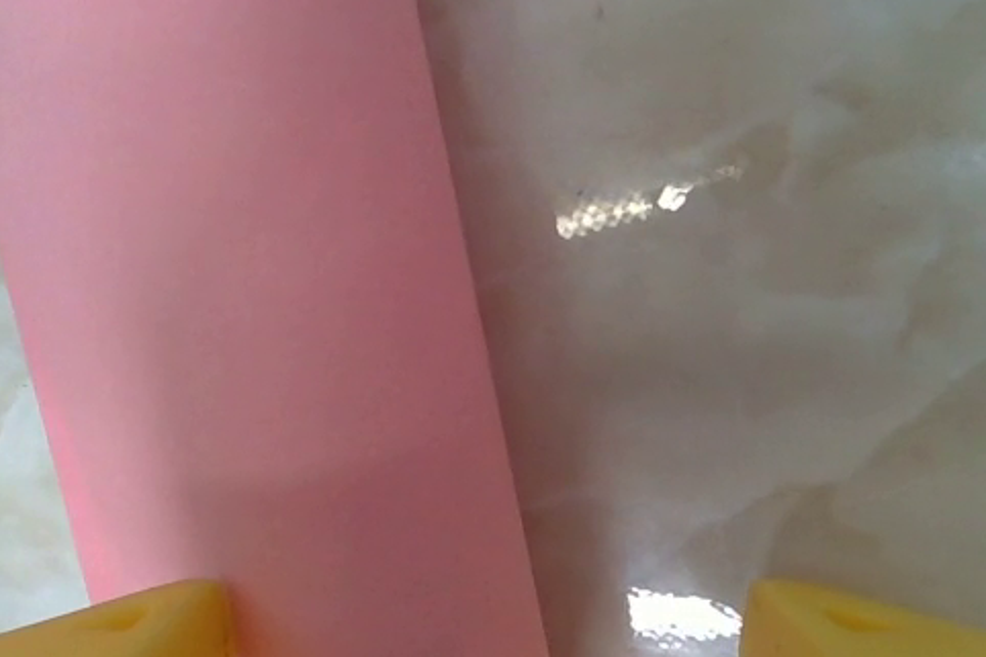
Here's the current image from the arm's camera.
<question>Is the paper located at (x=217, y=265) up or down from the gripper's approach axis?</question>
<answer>For pointing at the paper located at (x=217, y=265), the required vertical shift in gripper coordinates is up.</answer>
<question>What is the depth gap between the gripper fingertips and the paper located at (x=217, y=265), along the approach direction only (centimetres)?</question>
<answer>Along the gripper's pointing direction, the paper located at (x=217, y=265) lies ahead of the fingertips by 2.3 centimetres.</answer>
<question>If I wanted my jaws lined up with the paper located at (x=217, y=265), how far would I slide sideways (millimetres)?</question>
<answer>Measured left/right from the fingertips, the paper located at (x=217, y=265) sits 33 millimetres left.</answer>
